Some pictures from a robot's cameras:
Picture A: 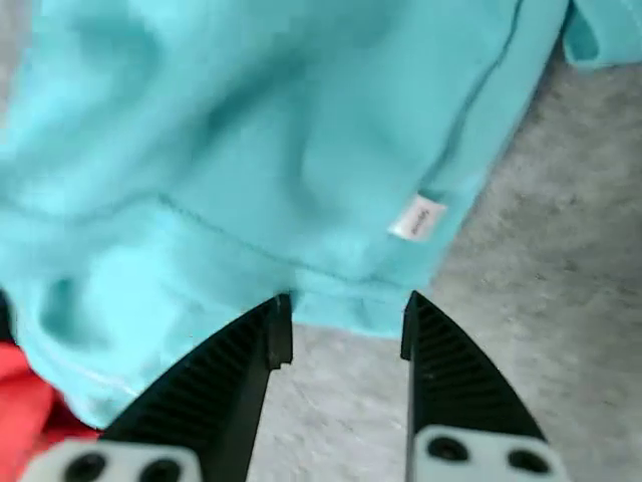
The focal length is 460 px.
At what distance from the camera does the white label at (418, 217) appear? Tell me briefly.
Around 138mm.

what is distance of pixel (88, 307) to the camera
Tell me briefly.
Roughly 160mm.

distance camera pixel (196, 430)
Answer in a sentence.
Its depth is about 83mm.

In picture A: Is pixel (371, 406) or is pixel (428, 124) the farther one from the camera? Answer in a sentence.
Pixel (371, 406) is the farther one.

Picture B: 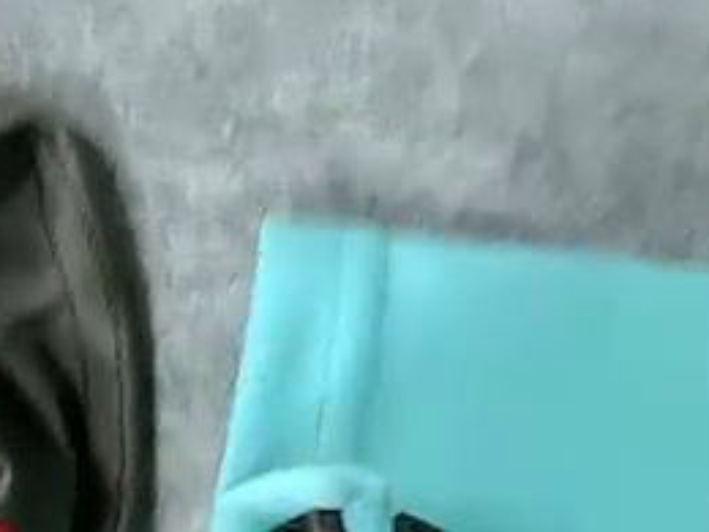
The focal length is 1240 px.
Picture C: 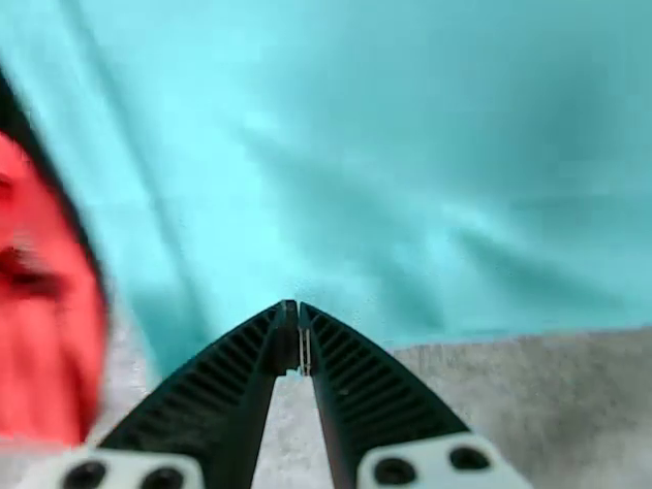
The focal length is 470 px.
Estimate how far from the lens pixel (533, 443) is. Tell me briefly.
Somewhere near 195mm.

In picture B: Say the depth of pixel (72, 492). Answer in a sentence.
It's about 205mm away.

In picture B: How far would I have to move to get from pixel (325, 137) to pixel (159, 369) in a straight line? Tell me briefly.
Estimated: 47mm.

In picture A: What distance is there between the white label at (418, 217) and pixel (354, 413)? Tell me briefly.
Just about 100mm.

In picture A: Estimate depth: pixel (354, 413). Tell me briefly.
Depth: 195mm.

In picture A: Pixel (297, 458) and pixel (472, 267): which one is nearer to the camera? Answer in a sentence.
The closer one is pixel (472, 267).

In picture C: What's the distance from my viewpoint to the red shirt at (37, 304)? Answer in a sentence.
The depth is 132mm.

